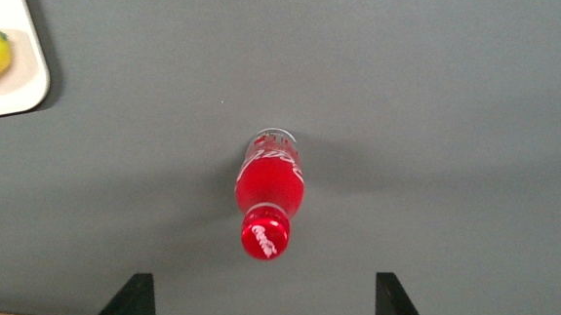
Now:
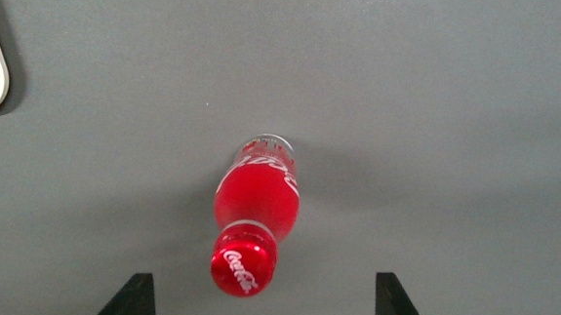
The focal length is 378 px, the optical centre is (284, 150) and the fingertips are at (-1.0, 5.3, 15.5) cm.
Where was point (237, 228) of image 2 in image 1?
[260, 209]
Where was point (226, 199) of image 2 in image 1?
[247, 186]
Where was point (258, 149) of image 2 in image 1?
[268, 143]
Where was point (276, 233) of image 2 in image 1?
[288, 213]
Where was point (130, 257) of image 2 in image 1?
[151, 232]
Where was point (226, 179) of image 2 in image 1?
[246, 170]
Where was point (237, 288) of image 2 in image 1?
[261, 253]
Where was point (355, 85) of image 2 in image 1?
[351, 86]
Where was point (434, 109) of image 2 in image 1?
[423, 106]
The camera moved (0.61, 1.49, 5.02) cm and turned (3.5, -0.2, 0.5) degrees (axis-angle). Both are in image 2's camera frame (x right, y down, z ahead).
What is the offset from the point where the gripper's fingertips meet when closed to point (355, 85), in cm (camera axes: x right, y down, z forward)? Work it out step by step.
Match in image 1: (351, 86)
Lens distortion: small
With the camera's turn undone = (351, 86) rotated by (-3.5, 0.2, -0.5) degrees = (351, 109)
Shift in y = 109 - 85 = 24 px
Pixels from centre = 109 - 150 = -41 px
Depth = (focal length × move down - pixels from centre × move ahead) / shift = (378 × 1.49 - (-41) × 5.02) / 24 = (563.22 - (-205.82)) / 24 = 769.04 / 24 = 32.0 cm
Right of the camera = (x - centre x) × depth / focal length = (355 - 284) × 32.0 / 378 = 6.0 cm
Down from the camera = (y - centre y) × depth / focal length = (85 - 150) × 32.0 / 378 = -5.5 cm
From the fingertips = (right, down, depth) - fingertips = (6.0, -5.5, 32.0) - (-1.0, 5.3, 15.5) = (7.0, -10.8, 16.5) cm
Between the fingers? no
